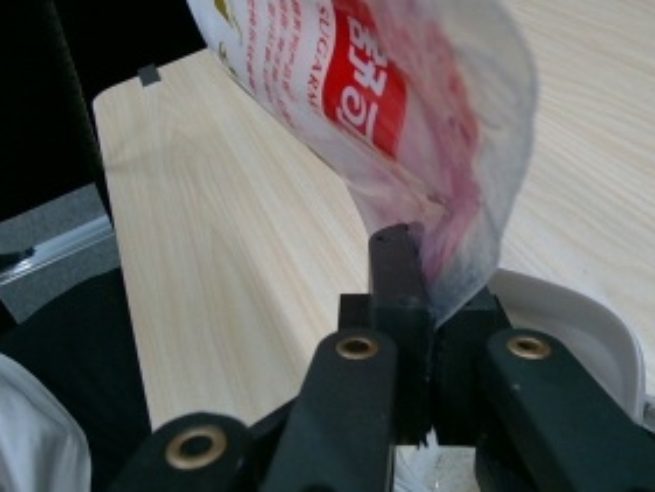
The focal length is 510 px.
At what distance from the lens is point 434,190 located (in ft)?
0.338

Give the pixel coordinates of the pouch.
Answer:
(388, 85)

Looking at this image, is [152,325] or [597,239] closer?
[597,239]

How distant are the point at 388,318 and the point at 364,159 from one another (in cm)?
5.8

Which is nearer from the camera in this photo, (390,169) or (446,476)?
(390,169)

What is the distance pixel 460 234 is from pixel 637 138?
307mm

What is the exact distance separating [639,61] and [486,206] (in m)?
0.395

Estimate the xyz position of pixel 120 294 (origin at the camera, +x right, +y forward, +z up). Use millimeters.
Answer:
(-180, 459, -42)

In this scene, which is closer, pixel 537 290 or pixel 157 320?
pixel 537 290

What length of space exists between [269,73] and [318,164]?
24.6 cm

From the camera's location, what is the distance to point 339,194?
36.1 cm

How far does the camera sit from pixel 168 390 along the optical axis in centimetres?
28.7

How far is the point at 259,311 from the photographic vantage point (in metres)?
0.309

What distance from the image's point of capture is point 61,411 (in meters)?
0.358

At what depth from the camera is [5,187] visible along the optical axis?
1.360 meters

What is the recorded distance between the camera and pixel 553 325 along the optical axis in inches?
6.07

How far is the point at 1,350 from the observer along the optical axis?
0.438 metres

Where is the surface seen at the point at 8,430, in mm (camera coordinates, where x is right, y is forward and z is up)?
(-187, 314, -108)
